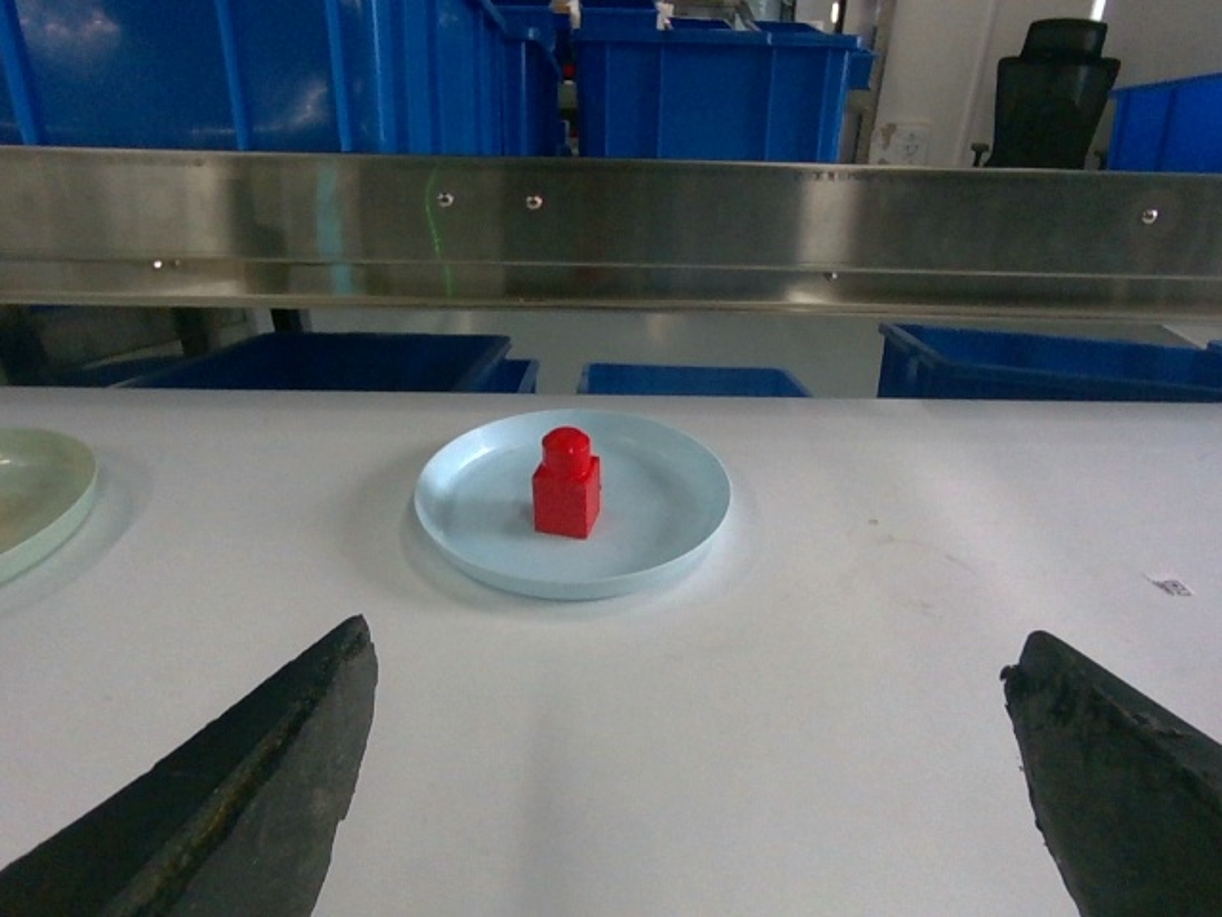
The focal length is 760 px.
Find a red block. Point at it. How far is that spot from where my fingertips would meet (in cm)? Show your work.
Where the fingertips would meet: pixel (691, 648), depth ≈ 10.1 cm
Red block: pixel (566, 482), depth ≈ 41.5 cm
Forward = object depth - fingertip depth = 41.5 - 10.1 = 31.4 cm
Right of the fingertips ≈ -4.0 cm
Down from the fingertips ≈ -1.9 cm
Straight-line distance = √(forward² + right² + down²) = √(31.4² + (-4.0)² + (-1.9)²) = 31.7 cm
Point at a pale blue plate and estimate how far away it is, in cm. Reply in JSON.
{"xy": [663, 482], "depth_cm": 48.4}
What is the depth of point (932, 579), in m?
0.41
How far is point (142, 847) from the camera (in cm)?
6.1
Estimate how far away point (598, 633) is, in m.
0.37
